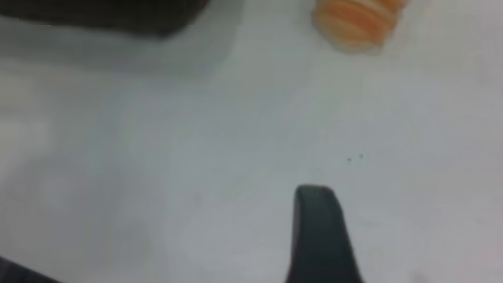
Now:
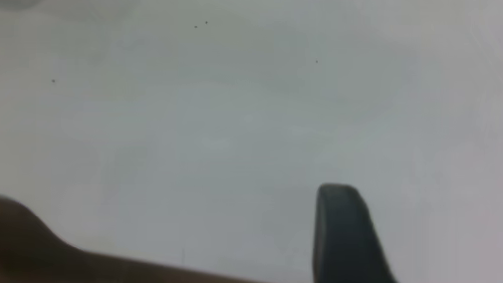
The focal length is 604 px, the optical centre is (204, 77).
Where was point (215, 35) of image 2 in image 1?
[369, 171]
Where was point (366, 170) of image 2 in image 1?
out of view
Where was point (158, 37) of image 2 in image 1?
[307, 164]
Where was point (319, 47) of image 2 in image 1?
[489, 204]
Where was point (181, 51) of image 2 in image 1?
[330, 184]
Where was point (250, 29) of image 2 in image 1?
[410, 170]
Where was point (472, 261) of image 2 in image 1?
out of view
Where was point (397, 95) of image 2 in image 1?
out of view
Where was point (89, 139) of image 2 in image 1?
[224, 267]
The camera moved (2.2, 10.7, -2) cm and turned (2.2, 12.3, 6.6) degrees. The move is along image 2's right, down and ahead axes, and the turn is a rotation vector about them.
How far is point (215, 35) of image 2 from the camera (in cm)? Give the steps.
Match in image 1: (369, 171)
Lens distortion: small
Corrected for the turn = (369, 171) rotated by (-2.2, -12.3, -6.6) degrees = (247, 179)
Parallax in y = 179 − 35 = 144 px
Pixels from centre = 179 − 77 = 102 px
Depth = (focal length × move down − pixels from centre × move ahead) / parallax = (604 × 10.7 − 102 × (-2)) / 144 = (6462.8 − (-204)) / 144 = 6666.8 / 144 = 46.3 cm
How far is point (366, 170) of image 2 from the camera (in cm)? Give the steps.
Match in image 1: out of view, so can't triangulate
Depth ≈ 42.4 cm
